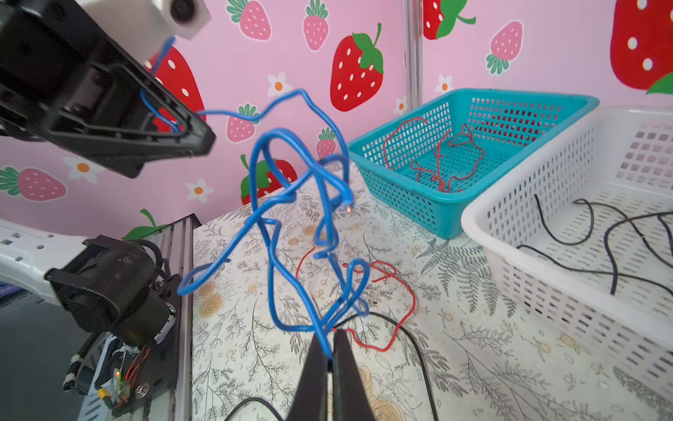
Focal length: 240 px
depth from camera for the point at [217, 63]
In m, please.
That's 0.511 metres.
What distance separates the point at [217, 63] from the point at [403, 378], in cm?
Roughly 61.7 centimetres.
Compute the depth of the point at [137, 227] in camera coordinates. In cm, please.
The point at [137, 227] sits about 57.7 centimetres away.
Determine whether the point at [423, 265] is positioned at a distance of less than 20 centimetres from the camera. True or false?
False
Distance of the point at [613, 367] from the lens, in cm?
Depth: 22.8 centimetres.
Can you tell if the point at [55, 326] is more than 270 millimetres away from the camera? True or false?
True
